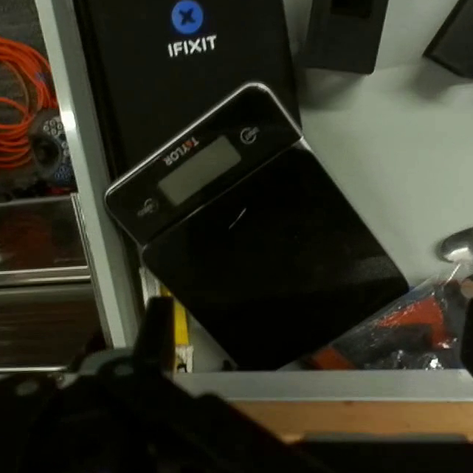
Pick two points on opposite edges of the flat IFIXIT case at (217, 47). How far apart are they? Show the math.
True size ≈ 14.0 cm
Endpoints: (89, 75), (287, 33)
Size in the image = √((287 - 89)² + (75 - 33)²) = 202 px
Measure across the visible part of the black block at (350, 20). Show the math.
True size ≈ 4.4 cm
Endpoints: (311, 12), (382, 27)
Size in the image = √((382 - 311)² + (27 - 12)²) = 73 px
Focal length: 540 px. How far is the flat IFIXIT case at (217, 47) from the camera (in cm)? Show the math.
Depth = focal length × true size / size in the image = 540 × 14.0 / 202 = 37.4 cm
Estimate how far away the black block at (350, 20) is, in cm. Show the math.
Depth = focal length × true size / size in the image = 540 × 4.4 / 73 = 32.5 cm
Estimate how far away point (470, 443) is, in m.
0.097
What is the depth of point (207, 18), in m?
0.356
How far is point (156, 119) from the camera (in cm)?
38.0
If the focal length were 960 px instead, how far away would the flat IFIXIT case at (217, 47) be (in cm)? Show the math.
Depth = focal length × true size / size in the image = 960 × 14.0 / 202 = 66.5 cm
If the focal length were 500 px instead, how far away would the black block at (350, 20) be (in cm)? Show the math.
Depth = focal length × true size / size in the image = 500 × 4.4 / 73 = 30.1 cm
